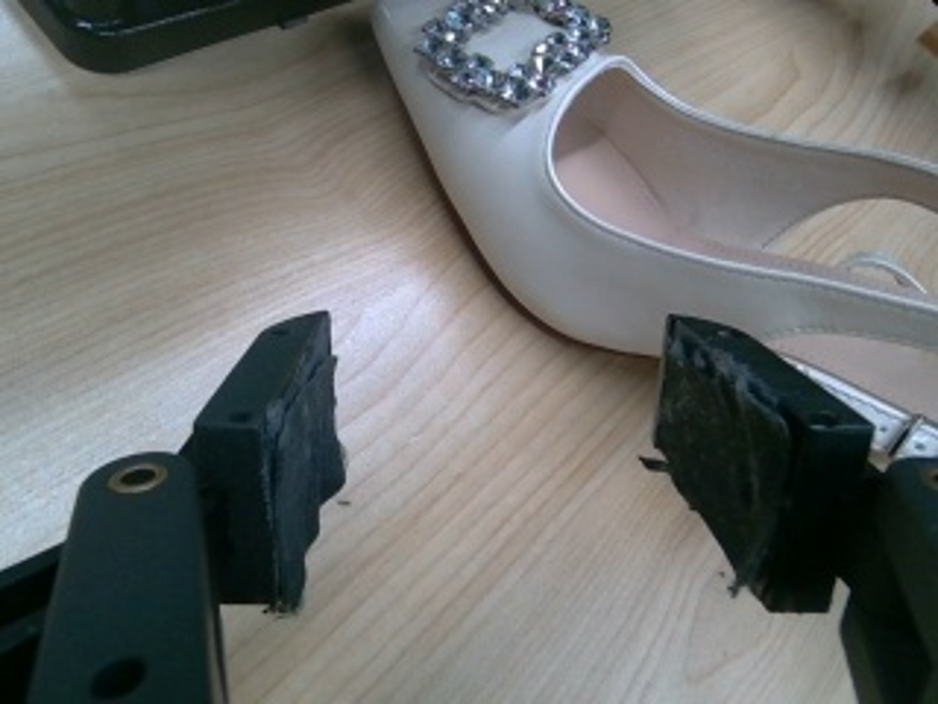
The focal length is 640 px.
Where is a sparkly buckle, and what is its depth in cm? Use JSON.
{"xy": [499, 89], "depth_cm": 16.9}
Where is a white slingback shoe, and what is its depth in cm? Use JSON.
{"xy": [625, 198], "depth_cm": 22.3}
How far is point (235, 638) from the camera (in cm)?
13.2
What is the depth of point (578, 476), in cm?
17.8
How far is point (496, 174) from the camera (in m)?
0.17
